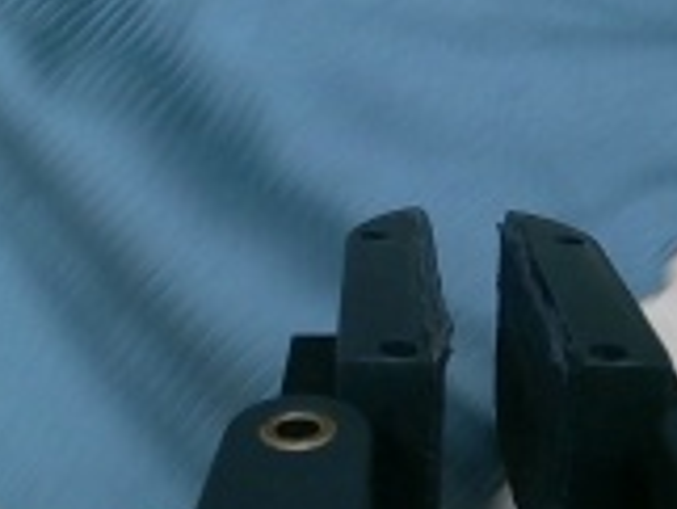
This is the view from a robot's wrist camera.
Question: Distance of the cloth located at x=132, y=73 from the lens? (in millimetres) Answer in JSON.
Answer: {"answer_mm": 200}

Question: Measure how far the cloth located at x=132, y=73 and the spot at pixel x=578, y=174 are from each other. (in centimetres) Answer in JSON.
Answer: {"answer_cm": 9.7}

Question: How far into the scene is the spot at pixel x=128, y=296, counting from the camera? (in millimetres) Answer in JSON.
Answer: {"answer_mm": 168}

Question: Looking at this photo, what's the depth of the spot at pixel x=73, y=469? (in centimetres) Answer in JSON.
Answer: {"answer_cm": 15.2}

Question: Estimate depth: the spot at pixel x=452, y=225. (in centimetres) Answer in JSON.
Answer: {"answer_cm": 17.4}

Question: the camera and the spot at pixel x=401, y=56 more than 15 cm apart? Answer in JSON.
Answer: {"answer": true}

